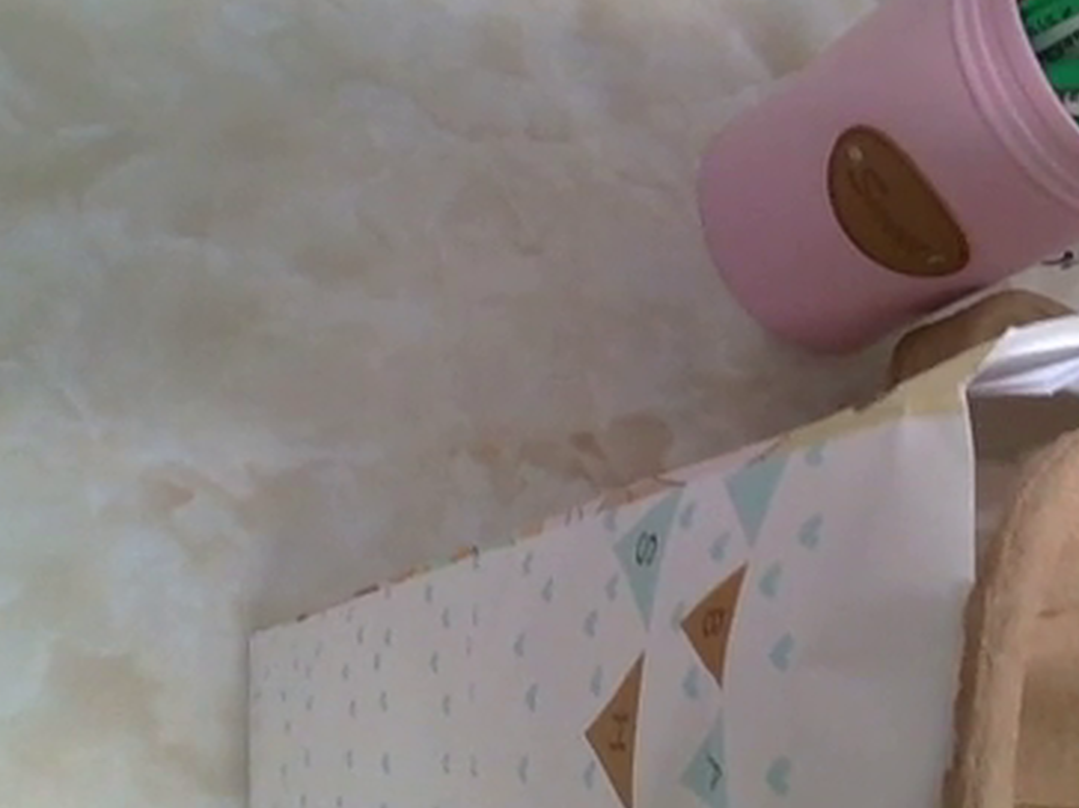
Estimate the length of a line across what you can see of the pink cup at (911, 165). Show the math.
Actual span ≈ 9.5 cm
Edge pixels: (841, 39), (980, 288)
Apparent span = √((980 - 841)² + (288 - 39)²) = 285 px
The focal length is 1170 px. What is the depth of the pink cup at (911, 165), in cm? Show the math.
Depth = focal length · actual span / apparent span = 1170 · 9.5 / 285 = 39.0 cm
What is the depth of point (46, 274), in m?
0.318
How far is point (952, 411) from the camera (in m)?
0.121
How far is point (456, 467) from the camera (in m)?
0.369
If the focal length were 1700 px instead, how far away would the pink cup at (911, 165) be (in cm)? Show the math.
Depth = focal length · actual span / apparent span = 1700 · 9.5 / 285 = 56.7 cm
